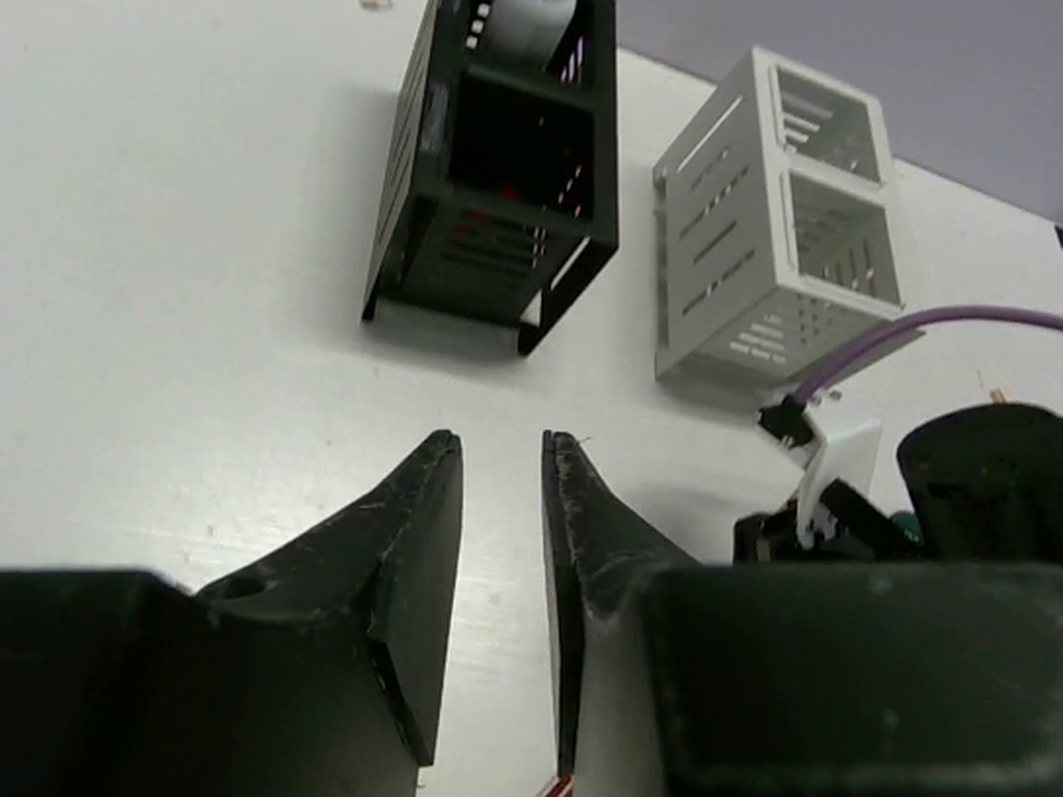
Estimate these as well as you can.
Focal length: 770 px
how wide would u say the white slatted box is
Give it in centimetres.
approximately 16.1 centimetres
